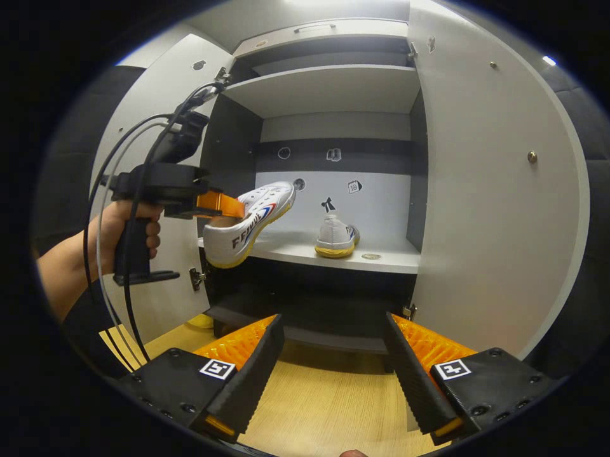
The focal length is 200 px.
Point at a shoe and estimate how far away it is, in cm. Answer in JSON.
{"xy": [338, 240], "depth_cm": 34.0}
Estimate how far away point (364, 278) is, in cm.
57.9
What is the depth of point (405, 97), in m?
0.40
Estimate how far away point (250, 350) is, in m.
0.09
